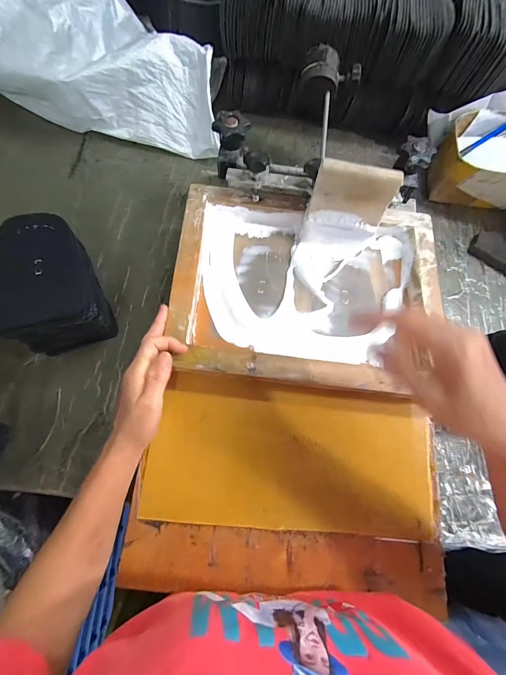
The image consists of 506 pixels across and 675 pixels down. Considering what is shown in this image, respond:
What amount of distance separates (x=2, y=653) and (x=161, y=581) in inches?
5.61

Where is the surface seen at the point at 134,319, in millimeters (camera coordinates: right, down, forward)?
(-181, -28, 461)

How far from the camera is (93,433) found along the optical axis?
404 millimetres

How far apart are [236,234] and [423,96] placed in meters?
0.423

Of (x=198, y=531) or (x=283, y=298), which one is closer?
(x=198, y=531)

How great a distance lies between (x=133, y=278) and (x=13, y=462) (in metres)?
0.293

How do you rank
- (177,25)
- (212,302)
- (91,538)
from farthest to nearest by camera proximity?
1. (177,25)
2. (212,302)
3. (91,538)

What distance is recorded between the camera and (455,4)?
438mm

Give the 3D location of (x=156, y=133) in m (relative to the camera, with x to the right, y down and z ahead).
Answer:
(-0.170, -0.361, 0.534)

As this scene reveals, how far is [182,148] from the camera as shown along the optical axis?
54.4 cm

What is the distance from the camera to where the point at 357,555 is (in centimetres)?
34.5

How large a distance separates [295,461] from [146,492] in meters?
0.179

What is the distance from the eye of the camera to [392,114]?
1.827 feet

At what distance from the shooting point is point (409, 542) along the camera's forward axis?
351 millimetres

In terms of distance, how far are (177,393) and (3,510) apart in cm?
32.5

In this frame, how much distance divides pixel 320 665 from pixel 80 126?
0.765m

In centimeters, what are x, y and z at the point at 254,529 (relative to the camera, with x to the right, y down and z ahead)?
(0.1, 22.0, 34.6)

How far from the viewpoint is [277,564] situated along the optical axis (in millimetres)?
338

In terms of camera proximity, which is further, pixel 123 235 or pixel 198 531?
pixel 123 235

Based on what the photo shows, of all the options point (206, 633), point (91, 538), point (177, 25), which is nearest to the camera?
point (206, 633)

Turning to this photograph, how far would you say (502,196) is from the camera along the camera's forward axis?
0.524 m

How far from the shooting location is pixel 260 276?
42.7 centimetres
